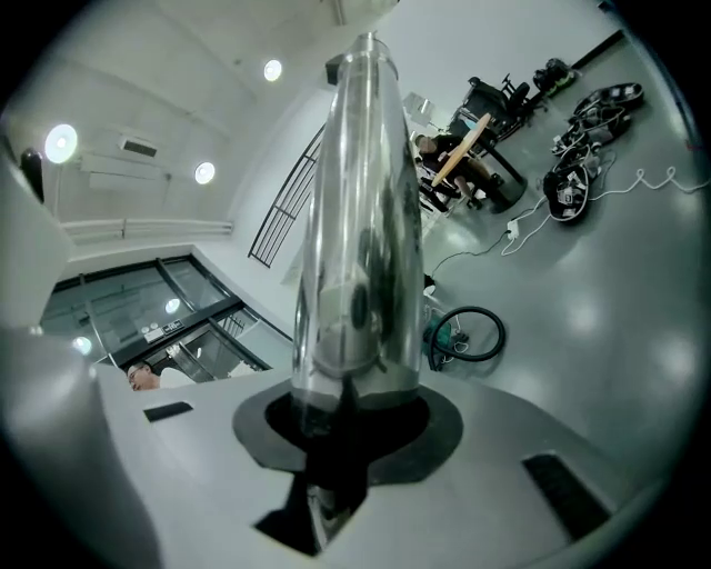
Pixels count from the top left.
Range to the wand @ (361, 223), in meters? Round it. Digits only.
0.07
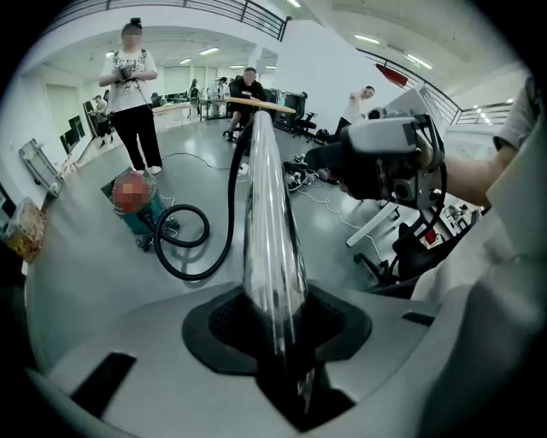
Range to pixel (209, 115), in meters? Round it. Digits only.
2.79
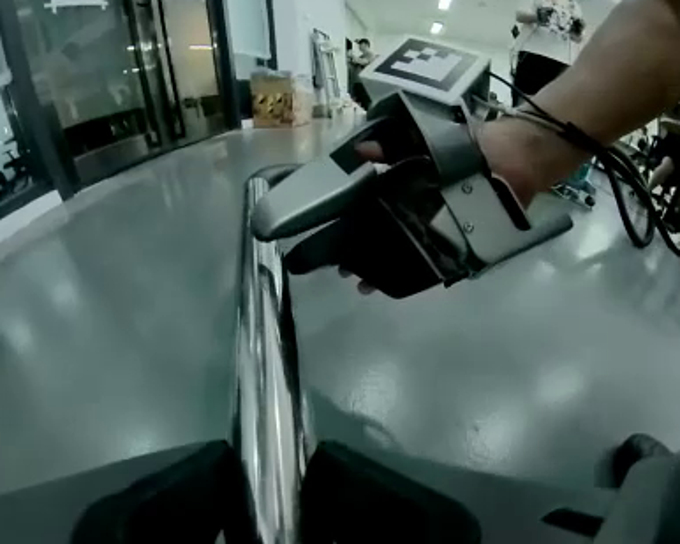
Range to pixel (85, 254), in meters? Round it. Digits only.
0.48
